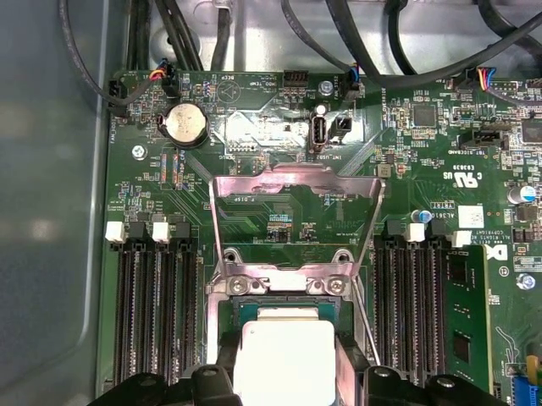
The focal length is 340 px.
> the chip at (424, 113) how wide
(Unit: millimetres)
12 millimetres.
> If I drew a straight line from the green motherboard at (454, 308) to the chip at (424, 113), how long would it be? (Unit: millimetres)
98 millimetres.
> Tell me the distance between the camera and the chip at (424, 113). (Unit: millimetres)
175 millimetres.
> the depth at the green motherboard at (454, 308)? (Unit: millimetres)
153 millimetres.
